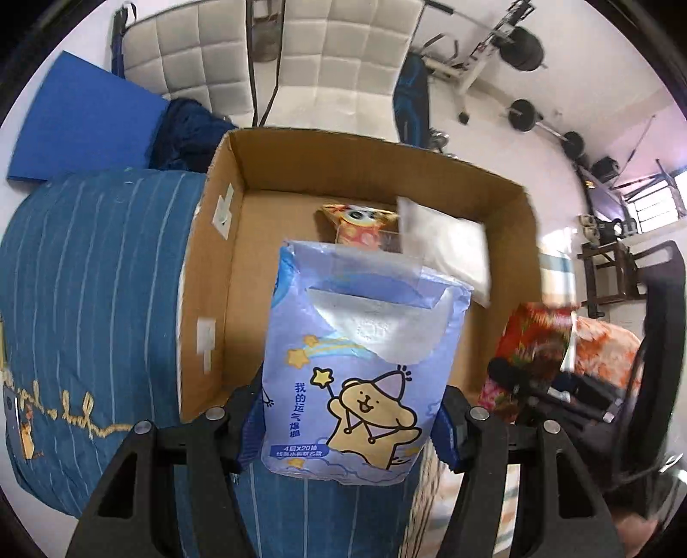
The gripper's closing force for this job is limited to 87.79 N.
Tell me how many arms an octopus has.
An octopus has eight arms.
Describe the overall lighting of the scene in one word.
Bright
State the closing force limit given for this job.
87.79 N
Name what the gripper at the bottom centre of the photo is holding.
A light blue soft pack
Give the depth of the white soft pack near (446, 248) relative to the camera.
The camera is 26.7 centimetres from the white soft pack near (446, 248).
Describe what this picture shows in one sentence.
Black grippers hold a light blue cartoon-printed pack and a red packet by an open cardboard box on a bed, with chairs and gym equipment in the background.
